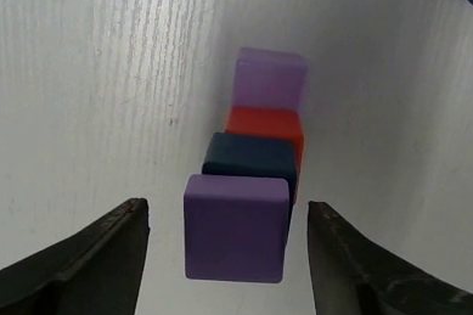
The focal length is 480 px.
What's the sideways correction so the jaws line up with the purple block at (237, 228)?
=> Right 4 mm
